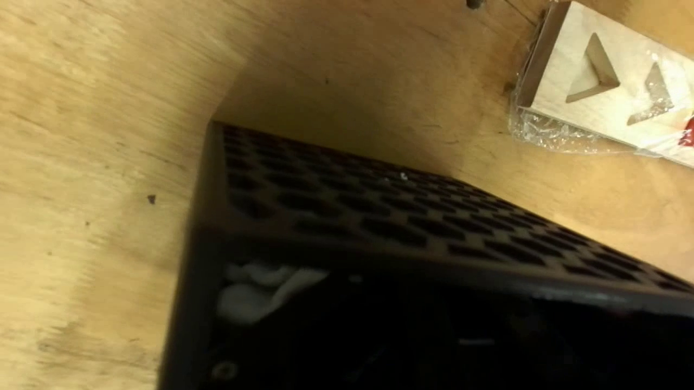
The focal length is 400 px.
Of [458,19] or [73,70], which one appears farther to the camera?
[458,19]

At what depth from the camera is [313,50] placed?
0.18 meters

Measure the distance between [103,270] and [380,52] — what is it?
16.2 centimetres

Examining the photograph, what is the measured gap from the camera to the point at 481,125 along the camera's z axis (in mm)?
217

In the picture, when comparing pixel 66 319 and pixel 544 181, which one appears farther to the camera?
pixel 544 181

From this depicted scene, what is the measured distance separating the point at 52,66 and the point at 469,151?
0.19m

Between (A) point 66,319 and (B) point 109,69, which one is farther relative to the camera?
(A) point 66,319

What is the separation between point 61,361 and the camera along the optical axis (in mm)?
186

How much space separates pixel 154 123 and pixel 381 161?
0.349 ft

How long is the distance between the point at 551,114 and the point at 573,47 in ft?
0.11

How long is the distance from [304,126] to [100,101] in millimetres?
84

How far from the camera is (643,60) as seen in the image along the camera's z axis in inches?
8.39

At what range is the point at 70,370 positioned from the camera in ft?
0.62

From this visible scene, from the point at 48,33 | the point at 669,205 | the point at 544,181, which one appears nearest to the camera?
the point at 48,33

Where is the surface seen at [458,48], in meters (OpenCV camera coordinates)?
(0.055, -0.075, 0.199)

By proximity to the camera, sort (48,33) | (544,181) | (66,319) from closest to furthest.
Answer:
(48,33)
(66,319)
(544,181)

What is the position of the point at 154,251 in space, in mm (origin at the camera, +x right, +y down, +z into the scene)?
(-90, 25, 184)

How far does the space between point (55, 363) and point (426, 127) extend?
0.696 feet

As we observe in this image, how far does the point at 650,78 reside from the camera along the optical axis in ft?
0.72

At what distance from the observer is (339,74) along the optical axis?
0.19 m

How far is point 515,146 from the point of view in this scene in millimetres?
228

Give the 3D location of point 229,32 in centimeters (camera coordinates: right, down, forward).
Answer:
(-5.0, -6.9, 16.7)

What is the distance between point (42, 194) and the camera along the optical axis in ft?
0.54
